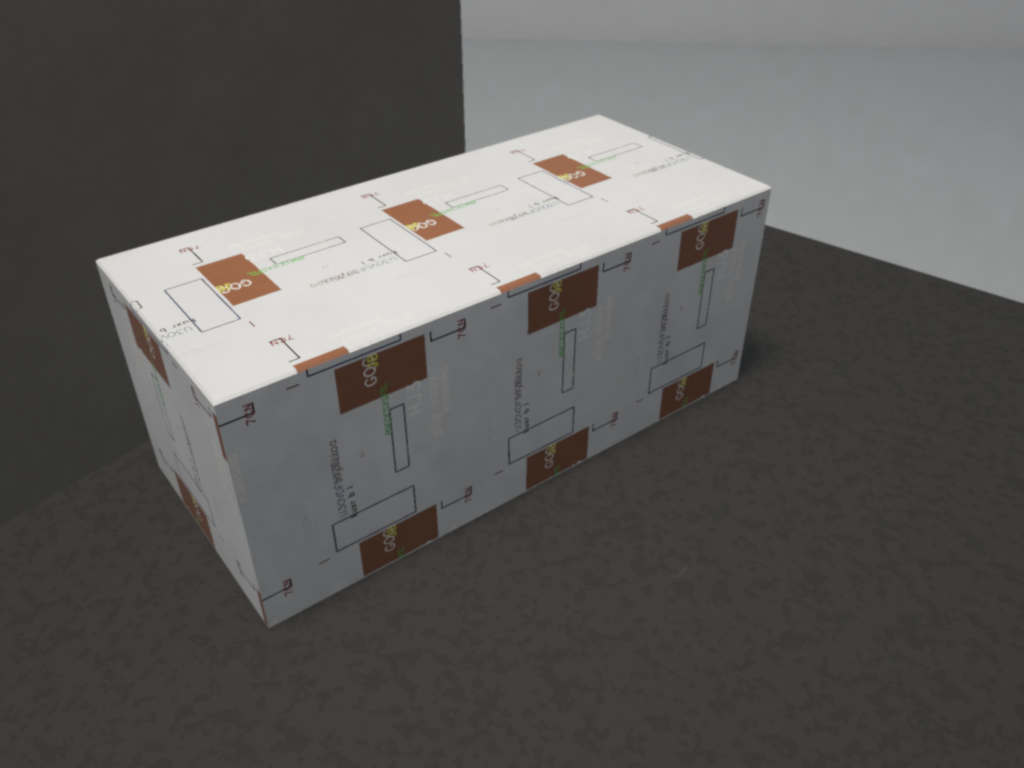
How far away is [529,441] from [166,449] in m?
0.135

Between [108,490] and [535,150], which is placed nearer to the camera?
[108,490]

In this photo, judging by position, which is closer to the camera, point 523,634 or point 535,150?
point 523,634

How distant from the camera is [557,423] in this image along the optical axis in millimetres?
345

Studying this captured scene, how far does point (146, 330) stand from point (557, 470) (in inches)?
6.35

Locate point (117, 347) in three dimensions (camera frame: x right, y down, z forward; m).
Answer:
(-0.221, -0.020, 0.508)

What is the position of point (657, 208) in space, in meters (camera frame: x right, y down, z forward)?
(0.055, -0.066, 0.342)

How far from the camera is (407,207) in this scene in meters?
0.343

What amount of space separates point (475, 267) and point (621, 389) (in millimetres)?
89

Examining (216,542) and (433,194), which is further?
(433,194)

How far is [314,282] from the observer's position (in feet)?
0.975

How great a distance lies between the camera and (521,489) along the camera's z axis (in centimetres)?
35.1

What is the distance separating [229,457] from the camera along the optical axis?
257 millimetres

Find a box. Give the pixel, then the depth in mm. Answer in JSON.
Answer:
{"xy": [430, 343], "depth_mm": 284}

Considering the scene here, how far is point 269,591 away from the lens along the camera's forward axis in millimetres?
293

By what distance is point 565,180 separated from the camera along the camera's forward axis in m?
0.362

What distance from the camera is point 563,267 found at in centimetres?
30.6

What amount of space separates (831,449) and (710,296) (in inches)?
3.20
